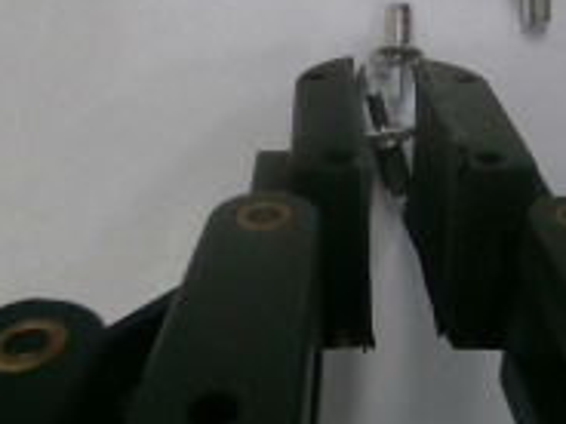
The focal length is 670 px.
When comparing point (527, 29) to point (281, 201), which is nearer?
point (281, 201)

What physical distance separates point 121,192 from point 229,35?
0.103 ft

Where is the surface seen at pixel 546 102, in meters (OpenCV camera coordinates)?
(0.046, -0.019, 0.113)

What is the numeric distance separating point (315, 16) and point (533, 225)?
5.5cm

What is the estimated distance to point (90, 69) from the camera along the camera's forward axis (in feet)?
0.365

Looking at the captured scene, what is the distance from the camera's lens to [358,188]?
0.084 meters

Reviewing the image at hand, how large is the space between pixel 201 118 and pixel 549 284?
6.3cm

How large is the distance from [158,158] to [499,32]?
0.062m

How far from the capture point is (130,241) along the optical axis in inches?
4.39

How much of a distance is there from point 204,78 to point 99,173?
0.075ft

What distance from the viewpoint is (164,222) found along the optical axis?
0.111 meters

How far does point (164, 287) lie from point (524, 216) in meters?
0.059

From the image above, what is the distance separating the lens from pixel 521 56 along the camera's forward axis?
113 millimetres

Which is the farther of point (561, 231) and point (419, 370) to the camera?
point (419, 370)

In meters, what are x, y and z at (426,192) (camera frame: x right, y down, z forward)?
(0.021, -0.003, 0.096)

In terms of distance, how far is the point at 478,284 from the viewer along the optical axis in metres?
0.085

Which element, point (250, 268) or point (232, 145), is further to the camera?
point (232, 145)

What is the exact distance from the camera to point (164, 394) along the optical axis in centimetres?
5.7

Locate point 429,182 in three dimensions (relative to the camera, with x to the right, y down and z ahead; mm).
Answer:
(21, -4, 94)

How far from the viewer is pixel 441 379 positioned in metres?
0.112

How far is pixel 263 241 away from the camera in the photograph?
7.6 centimetres
